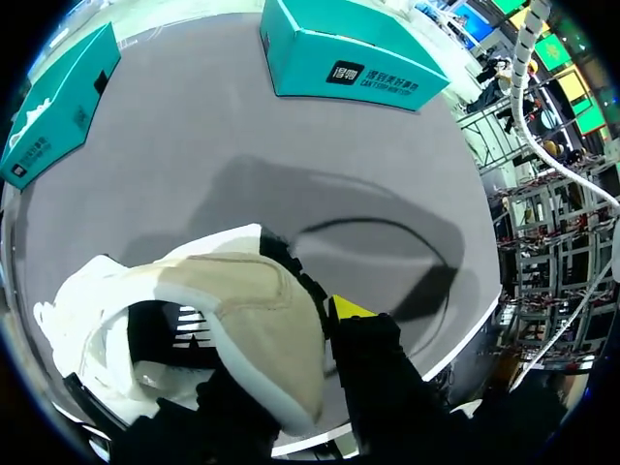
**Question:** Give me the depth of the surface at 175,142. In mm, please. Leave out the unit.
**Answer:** 243

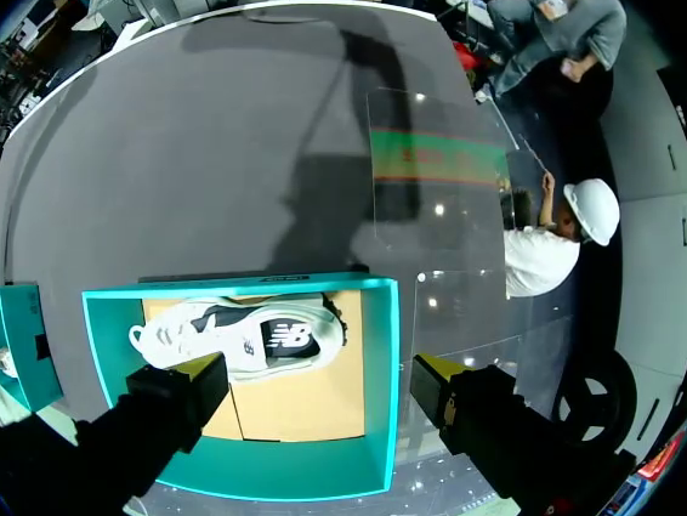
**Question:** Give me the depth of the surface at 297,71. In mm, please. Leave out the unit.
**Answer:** 366

